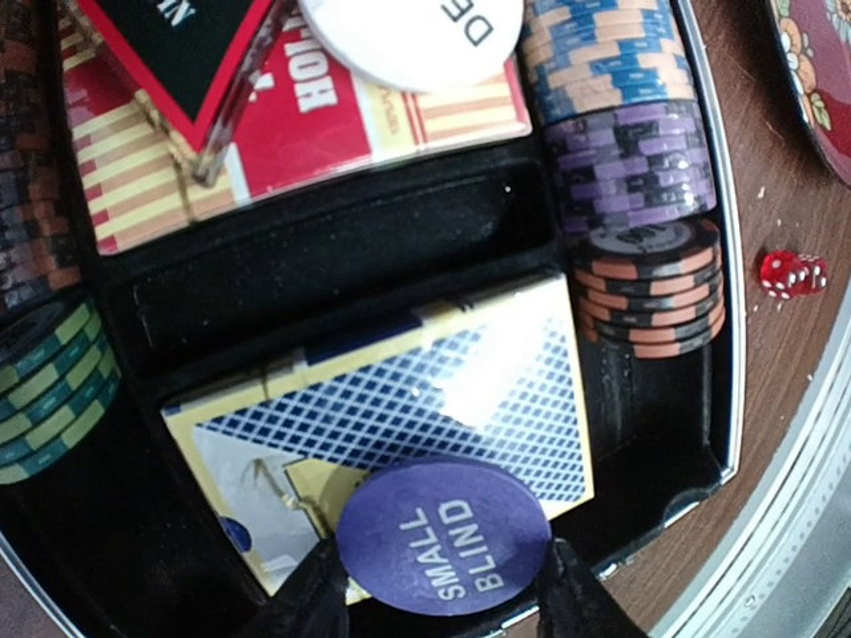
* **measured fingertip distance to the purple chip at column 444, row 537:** 12 millimetres
